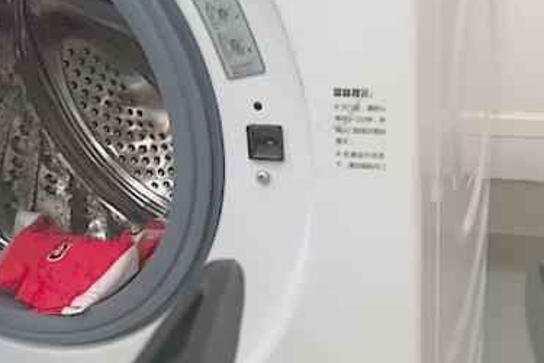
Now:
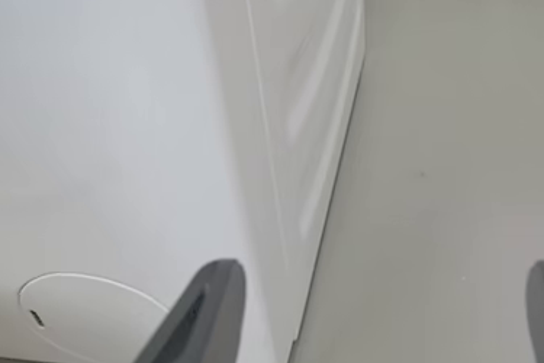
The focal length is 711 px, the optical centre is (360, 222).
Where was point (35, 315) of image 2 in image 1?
out of view
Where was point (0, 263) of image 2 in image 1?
out of view
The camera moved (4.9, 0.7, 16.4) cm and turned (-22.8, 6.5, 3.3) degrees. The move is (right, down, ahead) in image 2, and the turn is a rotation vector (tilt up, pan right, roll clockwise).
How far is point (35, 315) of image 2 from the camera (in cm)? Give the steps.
In image 1: out of view, so can't triangulate
Depth: about 46.0 cm
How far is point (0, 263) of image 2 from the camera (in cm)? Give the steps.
In image 1: out of view, so can't triangulate
Depth: about 42.2 cm
